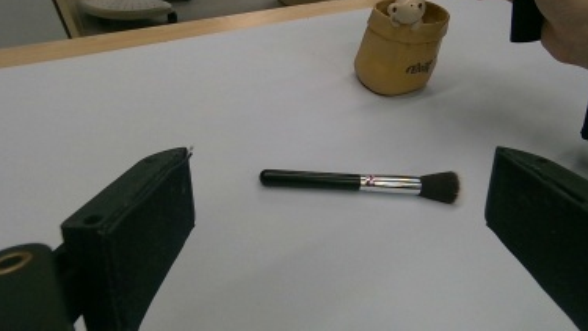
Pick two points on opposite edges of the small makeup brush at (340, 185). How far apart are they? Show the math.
Real size: about 14.3 cm
Opposite edges: (265, 185), (458, 187)
Size in the image = sqrt((458 - 265)^2 + (187 - 185)^2) = 193 px
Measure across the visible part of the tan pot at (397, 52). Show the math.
Real size: about 7.7 cm
Opposite edges: (363, 34), (436, 58)
Size in the image = sqrt((436 - 363)^2 + (58 - 34)^2) = 77 px
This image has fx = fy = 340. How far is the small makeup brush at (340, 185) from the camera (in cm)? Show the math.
Distance from the camera = focal length * real size / size in the image = 340 * 14.3 / 193 = 25.2 cm
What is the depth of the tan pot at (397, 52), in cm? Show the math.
Distance from the camera = focal length * real size / size in the image = 340 * 7.7 / 77 = 34.0 cm
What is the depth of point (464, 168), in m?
0.284
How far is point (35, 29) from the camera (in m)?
1.168
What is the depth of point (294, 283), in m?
0.201
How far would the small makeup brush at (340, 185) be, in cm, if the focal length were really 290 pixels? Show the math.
Distance from the camera = focal length * real size / size in the image = 290 * 14.3 / 193 = 21.5 cm
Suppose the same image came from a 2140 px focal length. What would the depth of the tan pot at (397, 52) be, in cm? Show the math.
Distance from the camera = focal length * real size / size in the image = 2140 * 7.7 / 77 = 214.0 cm
